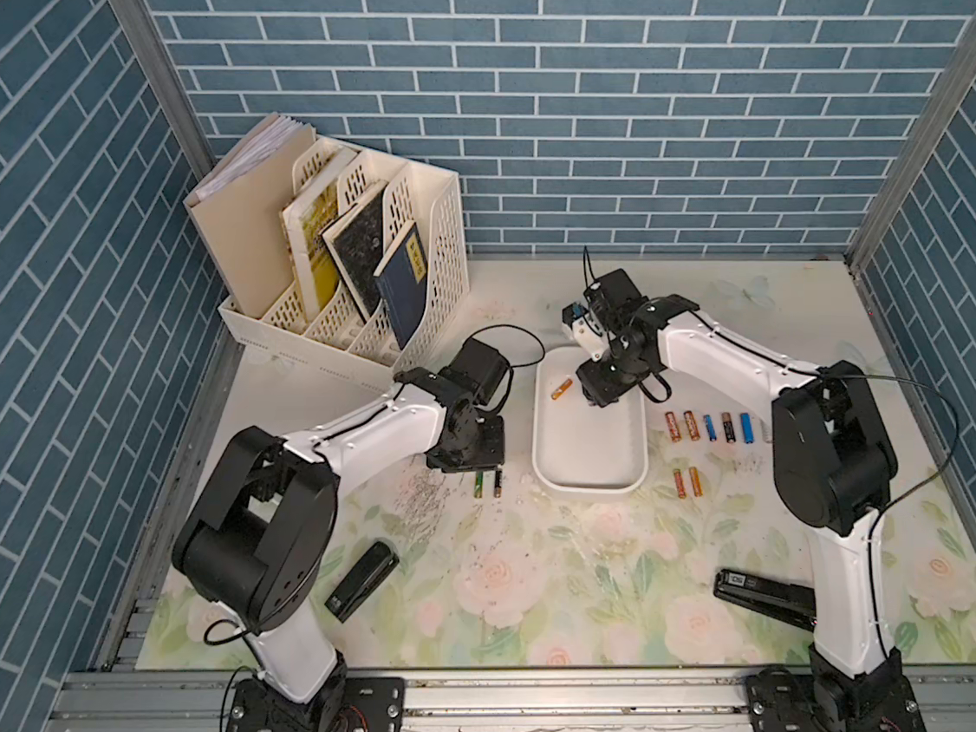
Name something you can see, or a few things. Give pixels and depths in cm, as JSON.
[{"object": "yellow cover book", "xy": [303, 220], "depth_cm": 91.6}, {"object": "dark blue book", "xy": [401, 284], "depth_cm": 99.6}, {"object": "beige paper folder", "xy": [235, 208], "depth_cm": 90.4}, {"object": "aluminium base rail", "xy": [124, 716], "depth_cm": 76.3}, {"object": "black cover book", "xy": [353, 244], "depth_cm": 99.3}]
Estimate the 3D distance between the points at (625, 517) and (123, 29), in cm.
98.2
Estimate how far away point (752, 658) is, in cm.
79.9
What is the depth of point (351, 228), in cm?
98.4
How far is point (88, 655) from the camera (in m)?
0.821
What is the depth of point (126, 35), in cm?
89.5
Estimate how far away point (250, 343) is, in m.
1.088
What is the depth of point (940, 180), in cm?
104.3
